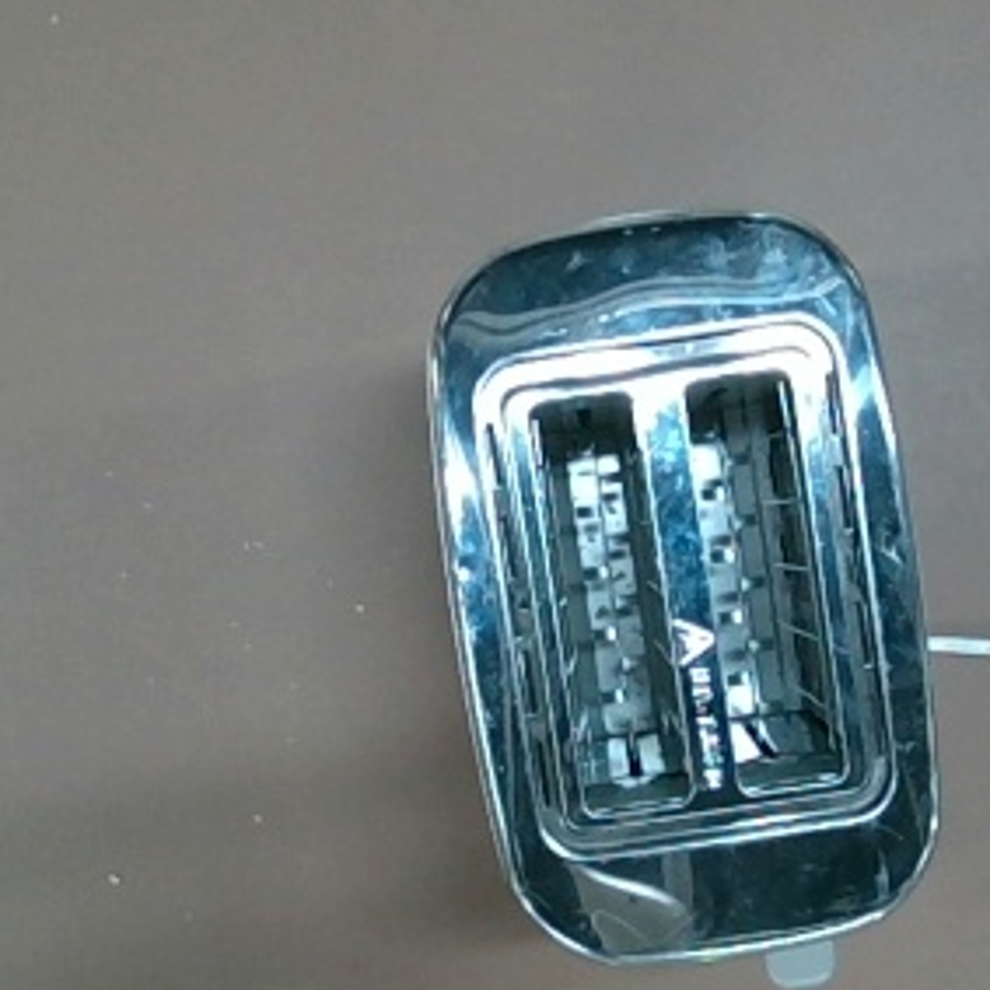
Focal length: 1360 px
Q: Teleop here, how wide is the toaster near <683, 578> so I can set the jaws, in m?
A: 0.154 m
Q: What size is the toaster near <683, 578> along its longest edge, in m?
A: 0.246 m
